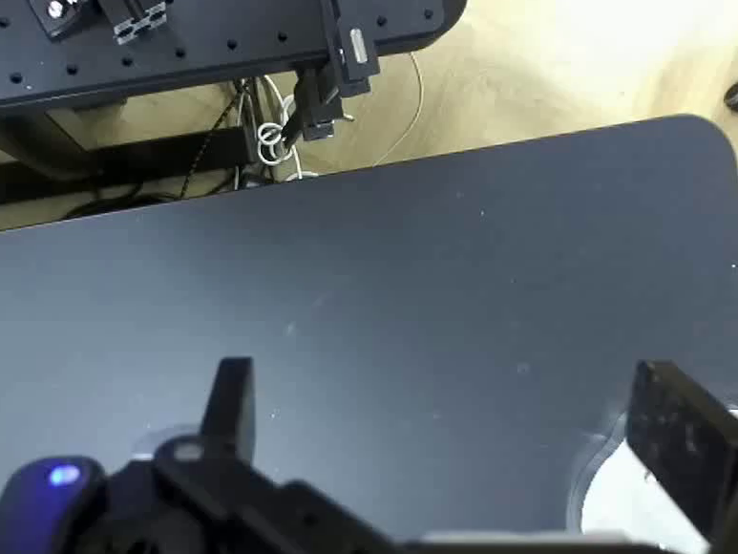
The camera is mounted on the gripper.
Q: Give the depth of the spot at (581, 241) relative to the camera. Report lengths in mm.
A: It's roughly 646 millimeters from the lens.
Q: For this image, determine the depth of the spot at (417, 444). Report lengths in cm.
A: The spot at (417, 444) sits about 61.2 centimeters away.
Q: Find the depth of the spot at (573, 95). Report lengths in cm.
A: 152.9 centimeters or so.
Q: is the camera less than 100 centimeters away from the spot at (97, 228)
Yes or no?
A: yes
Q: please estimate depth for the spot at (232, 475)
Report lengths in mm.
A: The camera is 106 millimeters from the spot at (232, 475).
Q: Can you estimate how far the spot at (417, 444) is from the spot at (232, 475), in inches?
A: Straight line: 20.6 inches.
